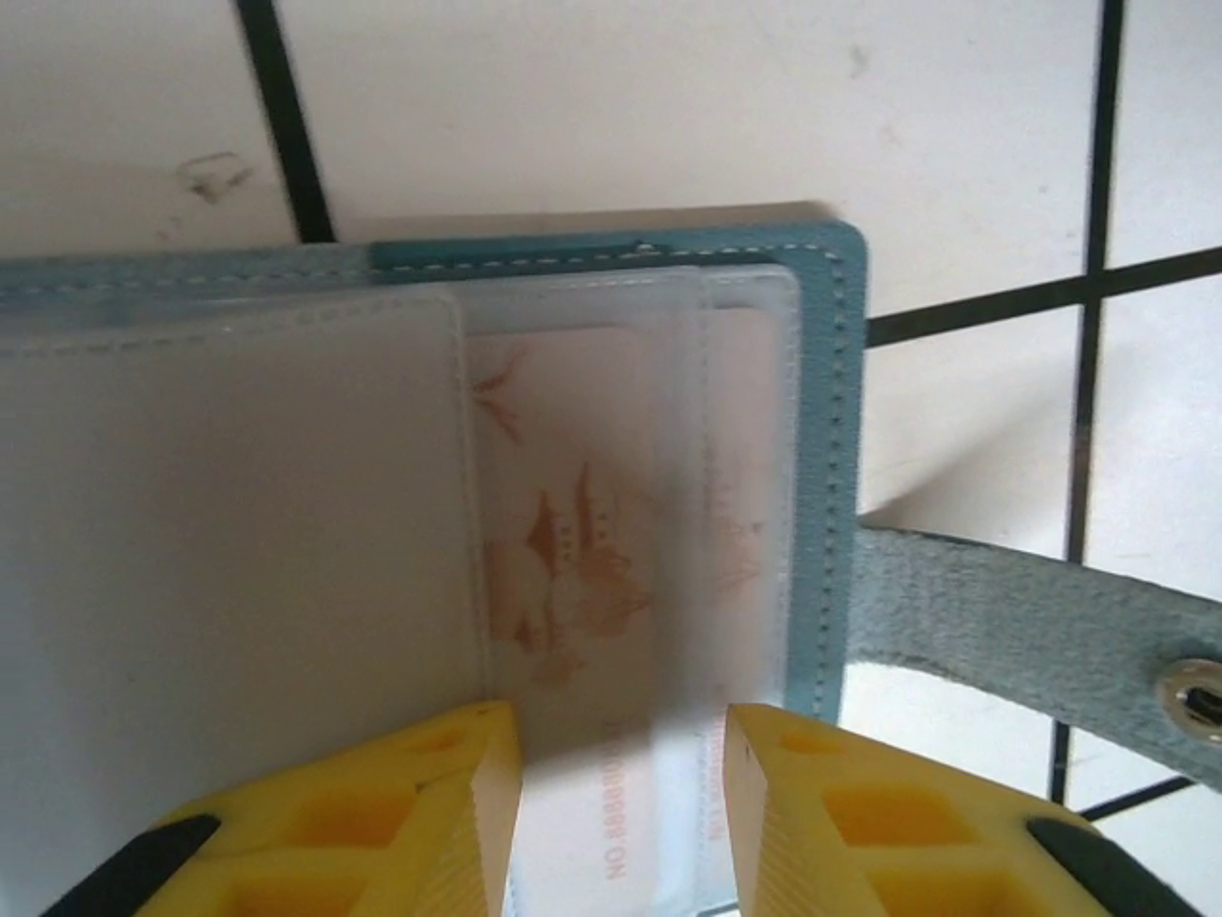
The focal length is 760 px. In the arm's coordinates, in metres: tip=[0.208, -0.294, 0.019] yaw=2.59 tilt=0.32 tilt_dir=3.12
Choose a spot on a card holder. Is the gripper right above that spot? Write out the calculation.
Card holder: at (825, 480)
Spot straight below the gripper: (608, 716)
Offset right in the image ≈ 0.029 m
Offset up in the image ≈ 0.029 m
Image right, in the arm's axes = (cos(yaw), sin(yaw)) = (cos(2.59), sin(2.59)) = (-0.852, 0.524)
Image up, in the arm's axes = (-sin(yaw), cos(yaw)) = (-0.524, -0.852)
Move = offset right × image right + offset up × image up = 0.029 × (-0.852, 0.524) + 0.029 × (-0.524, -0.852) = (-0.040, -0.010) m
Goal = tip + move = (0.208, -0.294) + (-0.040, -0.010) = (0.168, -0.304) m
Distance to move = √((-0.040)² + (-0.010)²) = 0.041 m
Lined up (within 0.02 m)? 0.041 ≥ 0.02, so no
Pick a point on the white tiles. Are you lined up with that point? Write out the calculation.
White tiles: at (631, 98)
Spot straight below the gripper: (608, 716)
Offset right in the image ≈ 0.004 m
Offset up in the image ≈ 0.074 m
Image right, in the arm's axes = (cos(yaw), sin(yaw)) = (cos(2.59), sin(2.59)) = (-0.852, 0.524)
Image up, in the arm's axes = (-sin(yaw), cos(yaw)) = (-0.524, -0.852)
Move = offset right × image right + offset up × image up = 0.004 × (-0.852, 0.524) + 0.074 × (-0.524, -0.852) = (-0.042, -0.061) m
Goal = tip + move = (0.208, -0.294) + (-0.042, -0.061) = (0.166, -0.355) m
Distance to move = √((-0.042)² + (-0.061)²) = 0.074 m
Lined up (within 0.02 m)? 0.074 ≥ 0.02, so no
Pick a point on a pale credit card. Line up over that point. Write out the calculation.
Pale credit card: at (575, 554)
Spot straight below the gripper: (608, 716)
Offset right in the image ≈ -0.005 m
Offset up in the image ≈ 0.023 m
Image right, in the arm's axes = (cos(yaw), sin(yaw)) = (cos(2.59), sin(2.59)) = (-0.852, 0.524)
Image up, in the arm's axes = (-sin(yaw), cos(yaw)) = (-0.524, -0.852)
Move = offset right × image right + offset up × image up = -0.005 × (-0.852, 0.524) + 0.023 × (-0.524, -0.852) = (-0.008, -0.022) m
Goal = tip + move = (0.208, -0.294) + (-0.008, -0.022) = (0.200, -0.316) m
Distance to move = √((-0.008)² + (-0.022)²) = 0.023 m
Lined up before moving (within 0.02 m)? 0.023 ≥ 0.02, so no
